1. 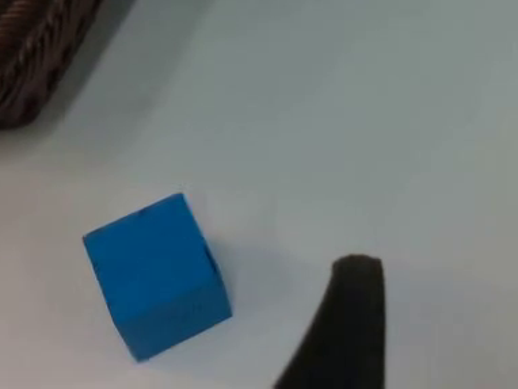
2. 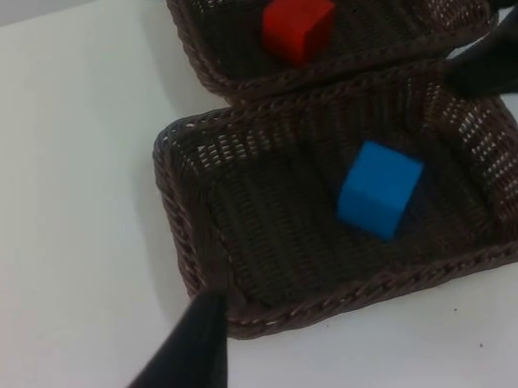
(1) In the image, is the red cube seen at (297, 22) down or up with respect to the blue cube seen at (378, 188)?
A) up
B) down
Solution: A)
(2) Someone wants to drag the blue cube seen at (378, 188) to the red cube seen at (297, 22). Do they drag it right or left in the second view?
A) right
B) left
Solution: B)
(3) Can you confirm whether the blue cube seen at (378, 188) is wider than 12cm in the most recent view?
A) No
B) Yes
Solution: A)
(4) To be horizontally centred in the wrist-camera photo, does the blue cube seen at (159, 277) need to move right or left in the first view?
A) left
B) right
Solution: B)
